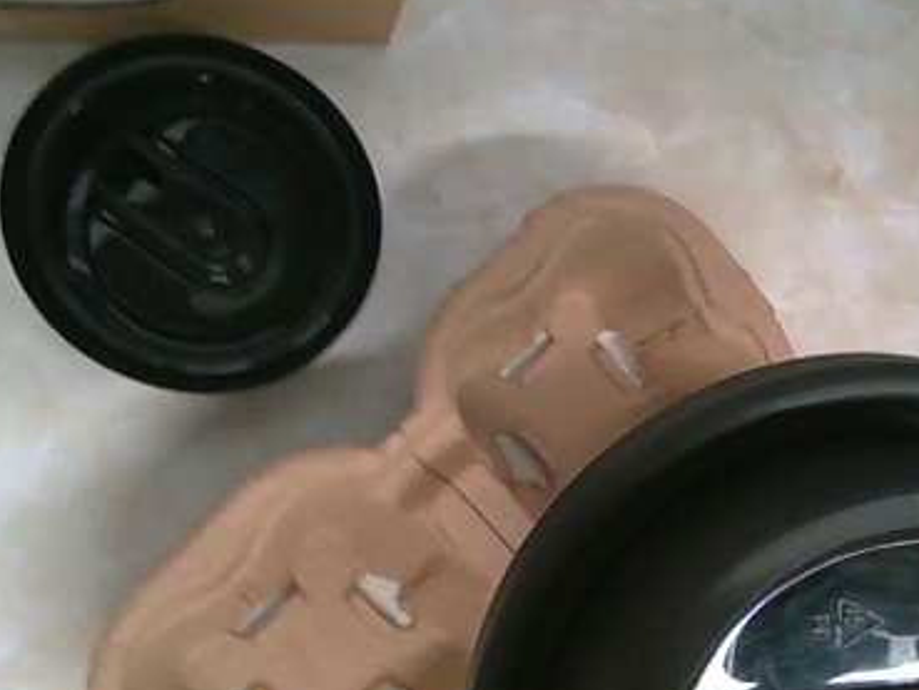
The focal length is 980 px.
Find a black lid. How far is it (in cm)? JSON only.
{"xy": [190, 205], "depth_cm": 26.0}
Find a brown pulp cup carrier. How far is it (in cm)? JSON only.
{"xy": [280, 683], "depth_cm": 27.7}
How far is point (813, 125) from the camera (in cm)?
36.3
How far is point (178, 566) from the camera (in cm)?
22.9
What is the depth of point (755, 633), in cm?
9.1
